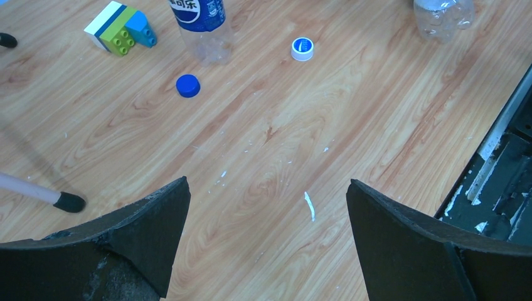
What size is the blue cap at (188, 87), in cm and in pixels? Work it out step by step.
Physical size ≈ 3.1 cm
Endpoints: (183, 75), (193, 96)
Size in the image = sqrt((193 - 183)^2 + (96 - 75)^2) = 23 px
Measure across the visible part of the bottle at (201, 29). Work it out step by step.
Physical size ≈ 6.1 cm
Endpoints: (182, 36), (228, 21)
Size in the image = sqrt((228 - 182)^2 + (36 - 21)^2) = 48 px
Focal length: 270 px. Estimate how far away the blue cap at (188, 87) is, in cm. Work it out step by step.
Depth = focal length * physical size / size in the image = 270 * 3.1 / 23 = 36.4 cm
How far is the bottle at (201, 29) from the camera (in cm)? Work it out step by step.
Depth = focal length * physical size / size in the image = 270 * 6.1 / 48 = 34.3 cm
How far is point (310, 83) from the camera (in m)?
0.363
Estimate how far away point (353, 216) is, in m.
0.139
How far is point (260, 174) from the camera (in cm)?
31.9
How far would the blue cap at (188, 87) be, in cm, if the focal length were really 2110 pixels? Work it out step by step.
Depth = focal length * physical size / size in the image = 2110 * 3.1 / 23 = 284.4 cm
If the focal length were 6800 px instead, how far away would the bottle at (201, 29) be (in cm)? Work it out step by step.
Depth = focal length * physical size / size in the image = 6800 * 6.1 / 48 = 864.2 cm
